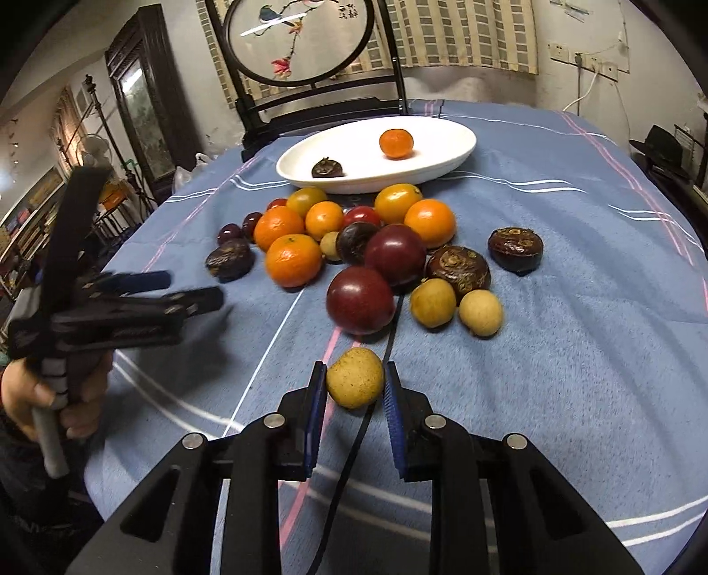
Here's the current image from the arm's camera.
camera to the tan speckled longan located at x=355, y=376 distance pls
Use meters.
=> Around 0.109 m.
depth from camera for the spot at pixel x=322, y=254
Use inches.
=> It's roughly 8.0 in from the lens.
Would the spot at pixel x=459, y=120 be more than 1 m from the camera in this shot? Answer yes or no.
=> no
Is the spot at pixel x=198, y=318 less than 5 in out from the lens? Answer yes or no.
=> no
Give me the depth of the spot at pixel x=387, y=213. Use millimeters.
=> 207 mm.
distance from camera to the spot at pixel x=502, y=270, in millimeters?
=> Depth: 169 mm.
